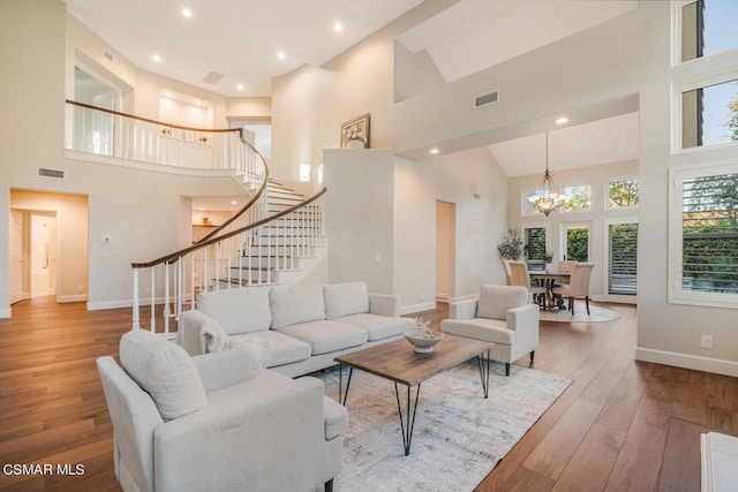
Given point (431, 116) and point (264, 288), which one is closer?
point (264, 288)

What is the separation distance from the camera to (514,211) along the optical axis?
9773 mm

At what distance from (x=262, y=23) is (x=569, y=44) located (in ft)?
17.9

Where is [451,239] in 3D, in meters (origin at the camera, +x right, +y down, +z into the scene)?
(1.91, -0.16, 7.94)

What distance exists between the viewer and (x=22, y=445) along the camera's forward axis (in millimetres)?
2178

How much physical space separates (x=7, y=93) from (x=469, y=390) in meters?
8.22

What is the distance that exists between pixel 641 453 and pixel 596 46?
13.8ft

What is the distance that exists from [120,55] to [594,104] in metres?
9.73

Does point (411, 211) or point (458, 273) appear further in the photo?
point (458, 273)

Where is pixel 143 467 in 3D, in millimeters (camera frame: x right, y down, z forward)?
(-853, 837, 1297)

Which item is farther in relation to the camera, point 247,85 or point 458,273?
point 247,85

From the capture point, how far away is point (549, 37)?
6102 mm

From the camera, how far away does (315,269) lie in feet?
19.0

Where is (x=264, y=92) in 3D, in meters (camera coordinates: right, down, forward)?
(-3.04, -4.47, 9.98)

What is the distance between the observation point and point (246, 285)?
16.5ft

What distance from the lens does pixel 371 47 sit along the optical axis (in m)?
6.82

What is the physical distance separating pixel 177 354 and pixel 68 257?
8472 mm

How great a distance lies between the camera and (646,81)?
12.3 ft

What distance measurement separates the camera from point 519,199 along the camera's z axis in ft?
31.8

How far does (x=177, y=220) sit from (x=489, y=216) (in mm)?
7617

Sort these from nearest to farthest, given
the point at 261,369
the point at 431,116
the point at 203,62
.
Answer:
the point at 261,369, the point at 431,116, the point at 203,62

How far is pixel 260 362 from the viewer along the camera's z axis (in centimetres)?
224

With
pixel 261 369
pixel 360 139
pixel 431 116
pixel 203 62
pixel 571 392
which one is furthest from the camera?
pixel 203 62
